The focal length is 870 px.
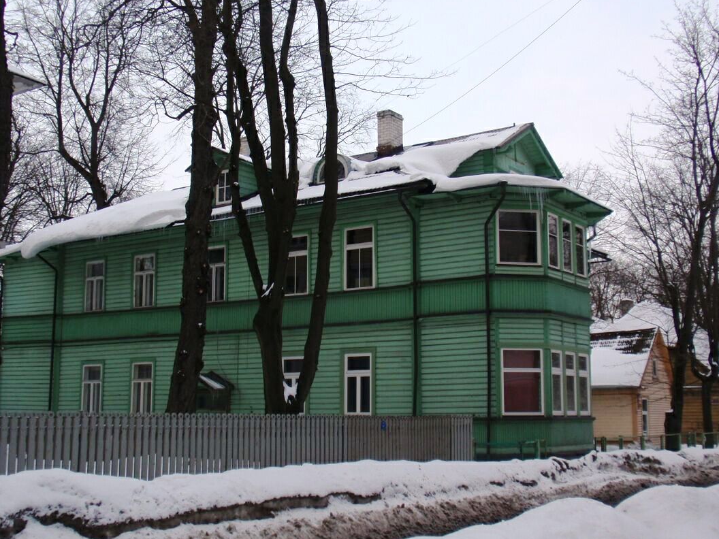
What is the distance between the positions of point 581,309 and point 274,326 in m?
9.84

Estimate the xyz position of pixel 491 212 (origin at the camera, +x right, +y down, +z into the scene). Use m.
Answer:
(3.12, -1.34, 20.57)

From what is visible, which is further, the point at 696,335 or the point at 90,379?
the point at 696,335

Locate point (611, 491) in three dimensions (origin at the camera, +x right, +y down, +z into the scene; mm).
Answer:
(4473, 3930, 15459)

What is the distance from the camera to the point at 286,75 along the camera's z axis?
16.0m

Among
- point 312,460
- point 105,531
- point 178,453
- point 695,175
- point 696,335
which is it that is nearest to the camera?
point 105,531

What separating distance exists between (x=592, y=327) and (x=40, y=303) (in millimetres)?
24707

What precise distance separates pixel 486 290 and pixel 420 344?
2.19 metres

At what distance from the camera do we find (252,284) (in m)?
24.6

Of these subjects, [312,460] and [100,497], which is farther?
[312,460]

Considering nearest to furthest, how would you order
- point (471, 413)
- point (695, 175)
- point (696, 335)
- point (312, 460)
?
point (312, 460) < point (471, 413) < point (695, 175) < point (696, 335)

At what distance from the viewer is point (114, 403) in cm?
2643

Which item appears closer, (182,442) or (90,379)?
(182,442)

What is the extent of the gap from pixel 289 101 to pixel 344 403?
9.19m

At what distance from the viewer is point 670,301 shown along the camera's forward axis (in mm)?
29190

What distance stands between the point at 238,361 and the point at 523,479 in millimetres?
11033

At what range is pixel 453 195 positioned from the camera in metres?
21.0

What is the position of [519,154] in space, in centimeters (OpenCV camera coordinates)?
(445, -320, 2427)

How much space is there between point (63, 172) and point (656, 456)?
30.3 m

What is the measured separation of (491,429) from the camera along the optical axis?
1997 centimetres

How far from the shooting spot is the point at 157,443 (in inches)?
480

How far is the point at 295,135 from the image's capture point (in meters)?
16.0

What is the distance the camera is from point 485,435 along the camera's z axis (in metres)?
20.0
